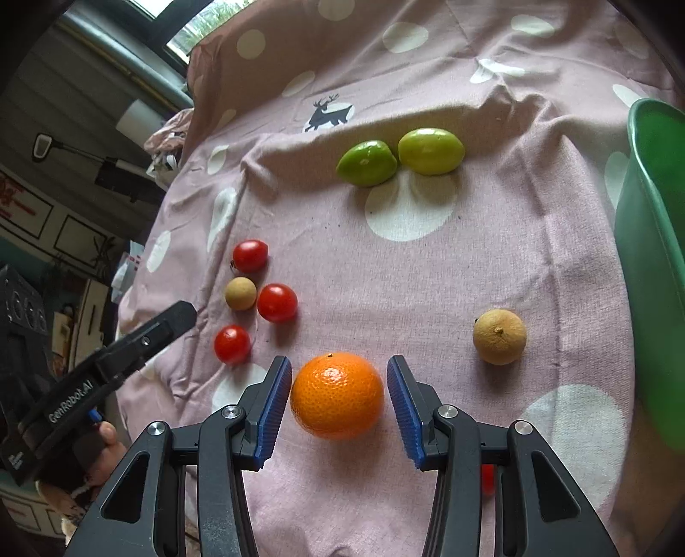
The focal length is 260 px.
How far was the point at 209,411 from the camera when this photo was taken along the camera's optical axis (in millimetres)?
178

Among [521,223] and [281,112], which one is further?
[281,112]

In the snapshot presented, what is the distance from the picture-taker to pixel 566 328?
0.088 m

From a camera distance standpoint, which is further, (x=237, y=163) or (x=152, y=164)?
(x=152, y=164)

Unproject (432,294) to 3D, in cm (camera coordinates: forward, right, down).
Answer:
(14.4, 5.2, 0.0)

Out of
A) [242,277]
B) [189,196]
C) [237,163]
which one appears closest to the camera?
[242,277]

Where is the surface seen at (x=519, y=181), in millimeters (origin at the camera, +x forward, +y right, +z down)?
(129, 113, -72)

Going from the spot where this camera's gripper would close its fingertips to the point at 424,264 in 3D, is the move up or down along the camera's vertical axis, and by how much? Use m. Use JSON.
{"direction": "up", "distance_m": 0.055}

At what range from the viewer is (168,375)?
7.41 inches

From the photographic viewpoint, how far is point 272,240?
22.5 cm

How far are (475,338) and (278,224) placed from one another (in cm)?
18.7

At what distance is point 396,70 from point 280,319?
32.1cm

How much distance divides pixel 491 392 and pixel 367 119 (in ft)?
0.689

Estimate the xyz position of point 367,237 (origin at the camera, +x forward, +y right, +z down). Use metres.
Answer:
(0.180, 0.018, -0.040)

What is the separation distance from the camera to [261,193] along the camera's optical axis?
0.236 meters

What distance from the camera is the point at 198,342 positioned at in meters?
0.190

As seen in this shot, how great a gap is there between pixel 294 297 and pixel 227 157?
28.3cm

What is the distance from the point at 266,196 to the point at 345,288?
132 mm

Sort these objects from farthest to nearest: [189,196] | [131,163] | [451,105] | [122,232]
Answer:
[122,232] > [131,163] > [189,196] > [451,105]

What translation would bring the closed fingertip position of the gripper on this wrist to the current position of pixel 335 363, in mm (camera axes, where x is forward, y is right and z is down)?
(-20, -4, -7)

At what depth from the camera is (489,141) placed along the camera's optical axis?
14.6 centimetres

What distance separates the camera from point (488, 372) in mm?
114

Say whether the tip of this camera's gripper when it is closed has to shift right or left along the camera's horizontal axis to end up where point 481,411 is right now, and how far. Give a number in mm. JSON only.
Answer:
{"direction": "right", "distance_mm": 68}

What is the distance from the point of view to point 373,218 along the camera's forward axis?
18.3 cm

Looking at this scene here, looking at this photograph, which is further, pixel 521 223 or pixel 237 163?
pixel 237 163

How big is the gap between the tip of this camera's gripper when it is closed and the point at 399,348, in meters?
0.035

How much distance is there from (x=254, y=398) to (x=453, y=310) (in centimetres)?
10.8
